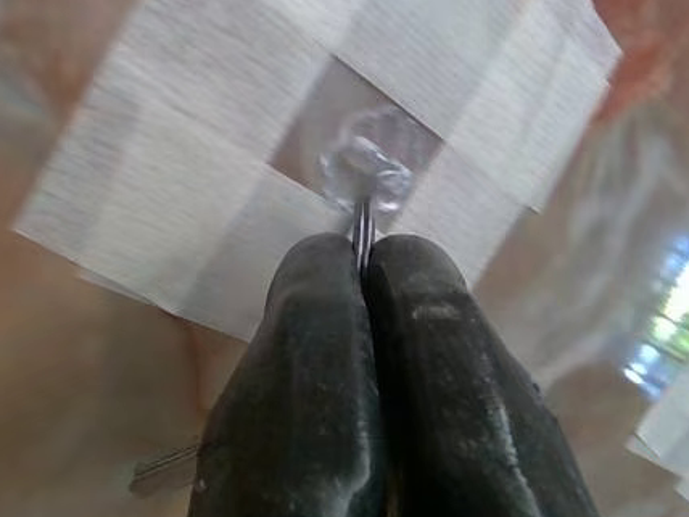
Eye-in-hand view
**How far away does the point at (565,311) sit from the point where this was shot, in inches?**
7 in

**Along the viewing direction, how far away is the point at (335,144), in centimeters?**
12 cm

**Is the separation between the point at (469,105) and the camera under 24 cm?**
yes

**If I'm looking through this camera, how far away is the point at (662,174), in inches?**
7 in

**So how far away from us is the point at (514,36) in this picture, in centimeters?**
13 cm

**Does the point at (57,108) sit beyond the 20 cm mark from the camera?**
no

